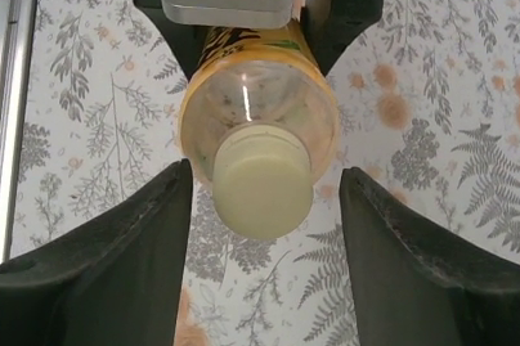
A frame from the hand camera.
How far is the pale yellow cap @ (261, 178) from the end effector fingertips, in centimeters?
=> 0.5
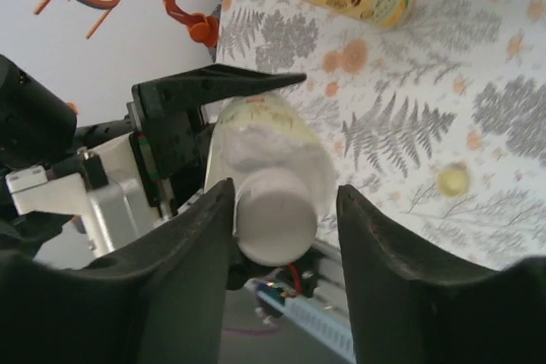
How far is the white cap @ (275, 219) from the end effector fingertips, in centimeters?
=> 1.3
